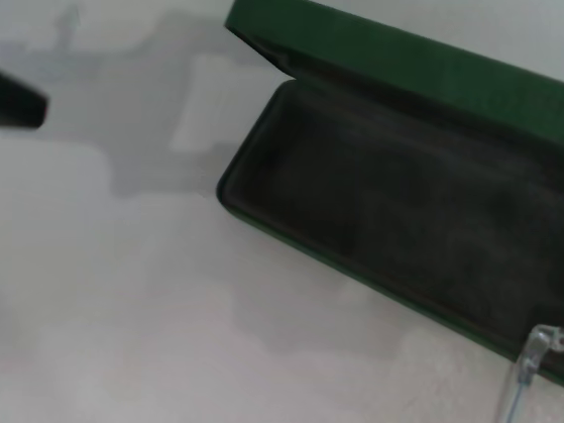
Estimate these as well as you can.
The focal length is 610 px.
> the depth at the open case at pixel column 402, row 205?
24.5 cm
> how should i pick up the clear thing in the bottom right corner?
grip it gently and don't bend or squeeze the thin part, since it looks delicate.
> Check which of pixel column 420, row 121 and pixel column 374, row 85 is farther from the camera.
pixel column 420, row 121
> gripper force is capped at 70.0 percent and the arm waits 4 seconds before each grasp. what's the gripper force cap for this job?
the gripper force is capped at 70.0 percent.
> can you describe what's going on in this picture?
an open green case with a dark, empty-looking interior sits on a pale surface, with soft shadows falling across it. part of something clear and thin pokes in at the bottom right corner, and a dark blurry tip shows at the left edge.
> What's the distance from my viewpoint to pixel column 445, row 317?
22.8 cm
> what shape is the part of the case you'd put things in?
it's a long rectangle with rounded corners.
